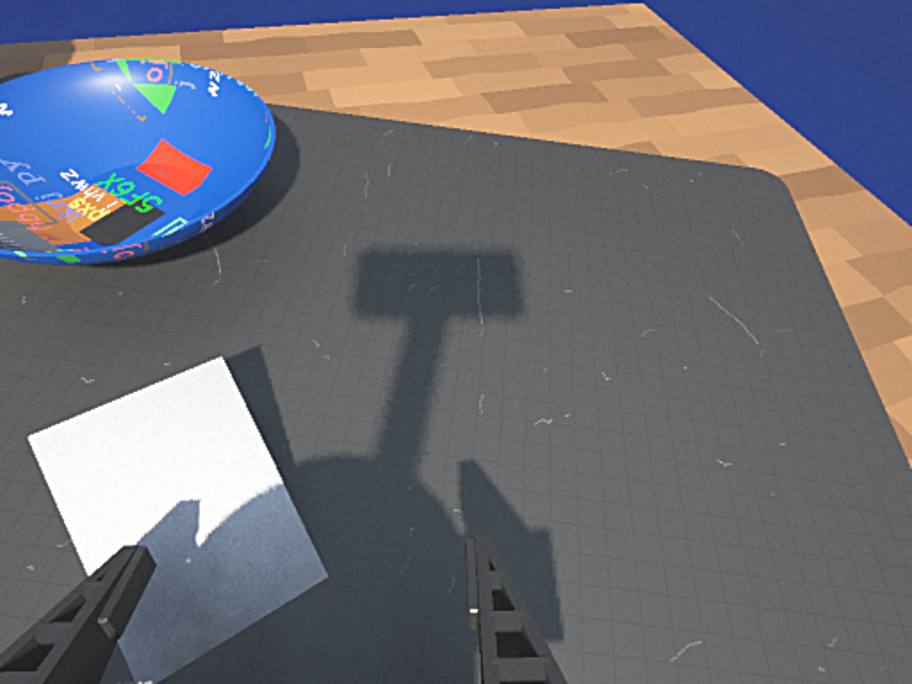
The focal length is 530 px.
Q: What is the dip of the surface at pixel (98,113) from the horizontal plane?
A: approximately 38°
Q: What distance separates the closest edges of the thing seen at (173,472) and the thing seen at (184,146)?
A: approximately 2.2 inches
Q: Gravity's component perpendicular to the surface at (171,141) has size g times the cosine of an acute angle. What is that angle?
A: approximately 30°
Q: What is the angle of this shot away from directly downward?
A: approximately 37°
